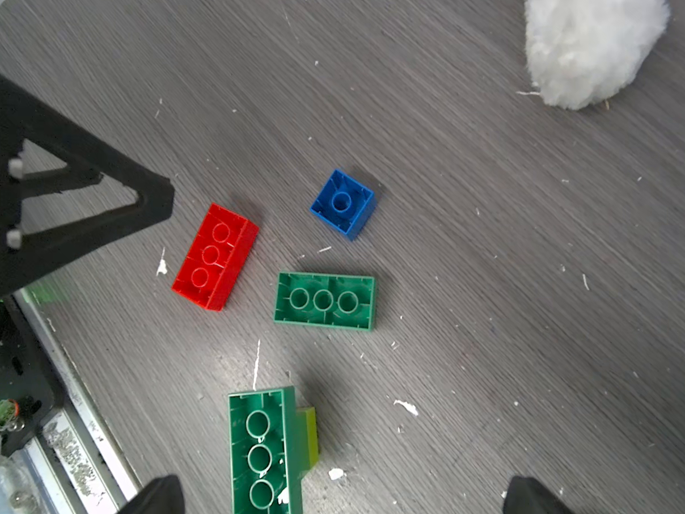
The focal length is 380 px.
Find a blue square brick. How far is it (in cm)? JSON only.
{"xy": [342, 205], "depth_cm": 25.6}
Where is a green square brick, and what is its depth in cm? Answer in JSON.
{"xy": [320, 299], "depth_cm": 24.5}
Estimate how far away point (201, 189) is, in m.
0.296
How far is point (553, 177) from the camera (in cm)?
24.5
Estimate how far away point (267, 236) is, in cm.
27.9
